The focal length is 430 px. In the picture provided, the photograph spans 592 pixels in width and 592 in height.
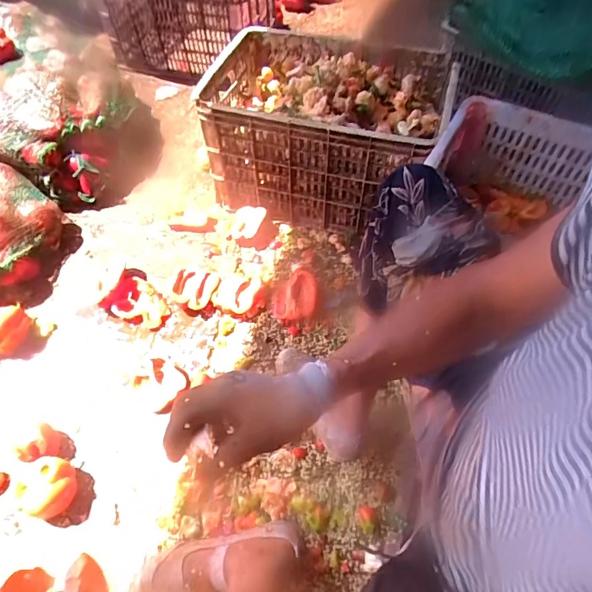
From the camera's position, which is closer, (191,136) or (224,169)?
(224,169)

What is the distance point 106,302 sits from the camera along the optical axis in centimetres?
89.6

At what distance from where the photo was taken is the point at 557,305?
363 mm

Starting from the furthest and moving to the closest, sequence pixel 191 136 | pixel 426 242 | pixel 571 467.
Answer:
pixel 191 136
pixel 426 242
pixel 571 467

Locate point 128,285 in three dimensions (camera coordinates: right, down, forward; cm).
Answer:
(-35.6, -2.2, 91.4)

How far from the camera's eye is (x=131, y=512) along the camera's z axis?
0.702 metres

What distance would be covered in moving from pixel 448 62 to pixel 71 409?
1107 mm

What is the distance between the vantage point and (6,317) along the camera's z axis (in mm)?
819

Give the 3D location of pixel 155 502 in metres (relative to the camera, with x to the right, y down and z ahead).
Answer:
(-0.231, 0.340, 0.707)

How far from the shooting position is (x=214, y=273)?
3.201ft

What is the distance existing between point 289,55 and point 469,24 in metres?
0.453

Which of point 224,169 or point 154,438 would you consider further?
point 224,169

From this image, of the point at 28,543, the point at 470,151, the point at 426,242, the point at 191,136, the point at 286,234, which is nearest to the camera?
the point at 426,242

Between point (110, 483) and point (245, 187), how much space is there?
26.54 inches

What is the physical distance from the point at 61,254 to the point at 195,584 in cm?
75.9

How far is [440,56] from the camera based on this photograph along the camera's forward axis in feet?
3.363

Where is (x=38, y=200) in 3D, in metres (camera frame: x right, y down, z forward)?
(-0.601, -0.221, 0.999)

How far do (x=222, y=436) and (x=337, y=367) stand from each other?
0.121 meters

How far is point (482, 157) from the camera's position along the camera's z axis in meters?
0.938

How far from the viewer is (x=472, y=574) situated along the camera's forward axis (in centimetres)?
35.6

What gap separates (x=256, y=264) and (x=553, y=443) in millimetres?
806

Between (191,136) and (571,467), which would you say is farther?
(191,136)

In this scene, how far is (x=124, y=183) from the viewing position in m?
1.155
